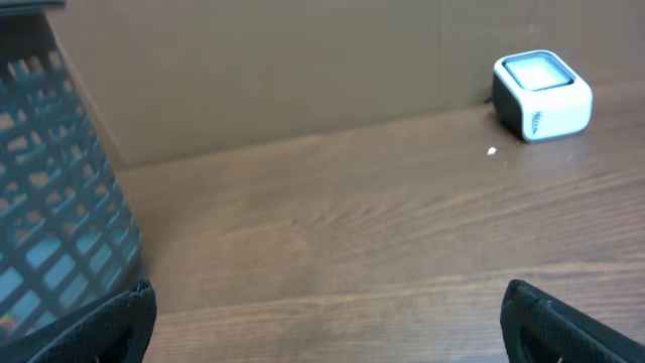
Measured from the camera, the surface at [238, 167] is 577 mm away.
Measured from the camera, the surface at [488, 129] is 510 mm away.
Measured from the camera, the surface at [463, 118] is 563 mm away.
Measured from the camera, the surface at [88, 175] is 290 mm away.
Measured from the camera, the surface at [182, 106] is 630 mm away.
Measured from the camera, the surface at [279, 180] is 508 mm away.
